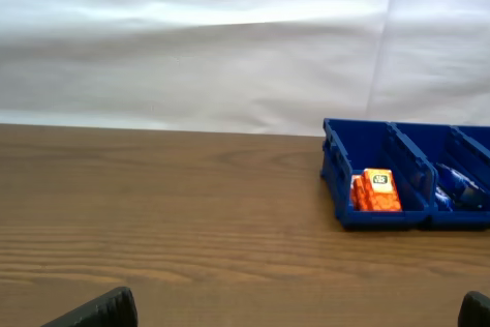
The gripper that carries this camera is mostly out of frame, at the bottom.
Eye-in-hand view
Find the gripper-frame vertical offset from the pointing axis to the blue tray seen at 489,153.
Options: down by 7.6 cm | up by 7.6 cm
down by 7.6 cm
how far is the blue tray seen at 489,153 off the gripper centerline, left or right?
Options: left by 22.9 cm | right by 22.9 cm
right by 22.9 cm
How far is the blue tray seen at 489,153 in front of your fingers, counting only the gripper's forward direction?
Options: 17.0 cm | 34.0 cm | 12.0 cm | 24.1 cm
34.0 cm
